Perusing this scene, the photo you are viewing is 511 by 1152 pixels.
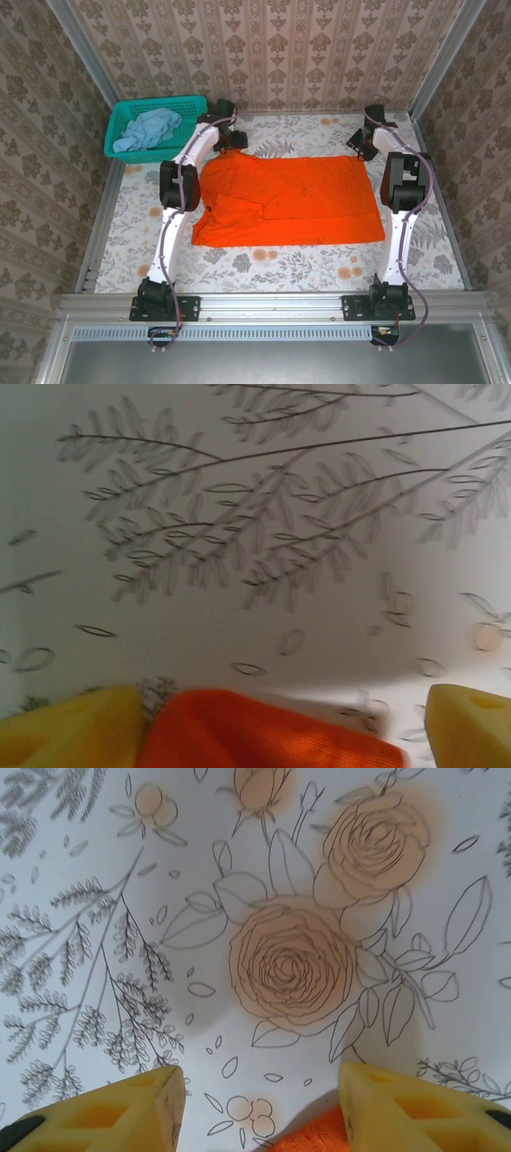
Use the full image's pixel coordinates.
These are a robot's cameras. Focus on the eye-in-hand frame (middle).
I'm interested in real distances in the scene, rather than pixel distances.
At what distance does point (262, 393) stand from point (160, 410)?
24 millimetres

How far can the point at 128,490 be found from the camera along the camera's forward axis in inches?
3.57

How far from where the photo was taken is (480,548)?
10.1 cm

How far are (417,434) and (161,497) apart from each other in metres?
0.066

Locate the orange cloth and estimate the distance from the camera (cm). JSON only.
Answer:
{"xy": [261, 750], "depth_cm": 9.3}

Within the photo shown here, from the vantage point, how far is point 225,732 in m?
0.093

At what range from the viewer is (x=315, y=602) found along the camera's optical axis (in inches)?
3.84

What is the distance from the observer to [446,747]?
0.083 m

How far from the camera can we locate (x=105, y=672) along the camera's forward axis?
94 mm

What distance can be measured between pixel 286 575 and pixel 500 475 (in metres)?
0.063

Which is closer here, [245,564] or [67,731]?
[67,731]

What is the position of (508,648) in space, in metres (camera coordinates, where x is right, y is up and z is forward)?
(0.070, -0.020, 0.104)

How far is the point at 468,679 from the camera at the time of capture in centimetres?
10.4

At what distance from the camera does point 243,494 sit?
0.093 m

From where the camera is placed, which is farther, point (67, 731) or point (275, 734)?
point (275, 734)

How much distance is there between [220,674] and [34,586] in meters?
0.048

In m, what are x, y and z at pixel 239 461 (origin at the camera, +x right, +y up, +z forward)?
(-0.004, 0.027, 0.092)
